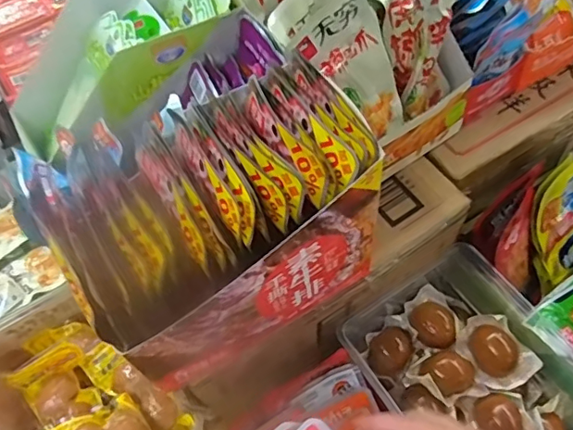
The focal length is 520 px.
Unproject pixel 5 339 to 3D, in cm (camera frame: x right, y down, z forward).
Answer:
(-26.9, 11.9, 50.7)

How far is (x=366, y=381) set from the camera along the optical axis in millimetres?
436

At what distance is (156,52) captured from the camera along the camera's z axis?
38.3 cm

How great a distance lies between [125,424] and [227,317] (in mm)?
206

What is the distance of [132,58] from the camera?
379mm

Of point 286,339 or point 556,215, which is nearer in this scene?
point 286,339

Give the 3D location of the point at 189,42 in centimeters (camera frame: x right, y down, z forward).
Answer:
(-7.1, -12.7, 38.8)

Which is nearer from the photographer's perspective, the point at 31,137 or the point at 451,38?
the point at 451,38

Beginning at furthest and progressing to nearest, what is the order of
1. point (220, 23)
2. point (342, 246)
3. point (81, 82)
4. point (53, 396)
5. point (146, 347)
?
1. point (53, 396)
2. point (81, 82)
3. point (220, 23)
4. point (342, 246)
5. point (146, 347)

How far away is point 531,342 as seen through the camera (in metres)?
0.470

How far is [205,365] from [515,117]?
357 mm

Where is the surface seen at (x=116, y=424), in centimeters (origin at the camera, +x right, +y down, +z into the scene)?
(-14.7, 18.2, 45.5)

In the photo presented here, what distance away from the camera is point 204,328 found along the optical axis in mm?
321

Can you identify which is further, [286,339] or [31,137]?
[31,137]

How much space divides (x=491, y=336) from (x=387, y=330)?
9.5 centimetres

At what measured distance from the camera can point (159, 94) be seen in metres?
0.404

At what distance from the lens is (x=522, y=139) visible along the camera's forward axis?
481 mm

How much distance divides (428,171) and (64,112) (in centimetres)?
31.8

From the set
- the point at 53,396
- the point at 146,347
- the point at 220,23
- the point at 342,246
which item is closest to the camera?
the point at 146,347

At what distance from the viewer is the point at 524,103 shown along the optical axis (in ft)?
1.621

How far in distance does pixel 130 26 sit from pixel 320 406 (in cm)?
33.9

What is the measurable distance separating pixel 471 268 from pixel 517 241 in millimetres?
51

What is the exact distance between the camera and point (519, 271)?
0.519 m
